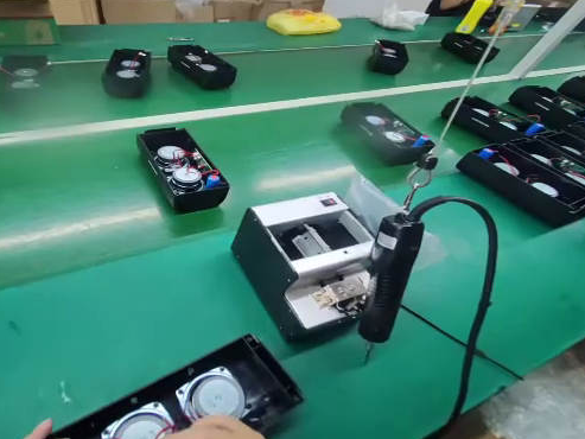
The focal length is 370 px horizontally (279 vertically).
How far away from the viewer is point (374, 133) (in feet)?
2.843

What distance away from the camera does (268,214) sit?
445 millimetres

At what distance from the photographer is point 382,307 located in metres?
0.435

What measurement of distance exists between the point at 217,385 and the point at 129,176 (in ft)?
1.520

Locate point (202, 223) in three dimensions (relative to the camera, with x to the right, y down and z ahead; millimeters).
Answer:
(-153, 9, 616)

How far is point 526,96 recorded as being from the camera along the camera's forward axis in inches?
46.45

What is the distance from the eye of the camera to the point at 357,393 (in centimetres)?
48.1

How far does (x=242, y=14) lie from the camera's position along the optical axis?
2587 millimetres

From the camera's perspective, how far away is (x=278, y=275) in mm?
442

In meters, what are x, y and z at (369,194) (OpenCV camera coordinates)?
(0.091, -0.043, 0.490)

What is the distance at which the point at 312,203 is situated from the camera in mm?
477

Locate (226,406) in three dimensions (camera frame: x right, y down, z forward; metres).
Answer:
(-0.067, 0.237, 0.375)

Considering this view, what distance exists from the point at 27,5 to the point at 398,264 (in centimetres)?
123.1

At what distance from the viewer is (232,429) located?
321 millimetres

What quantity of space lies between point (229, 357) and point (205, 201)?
30.5 centimetres

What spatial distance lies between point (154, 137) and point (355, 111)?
50.5cm
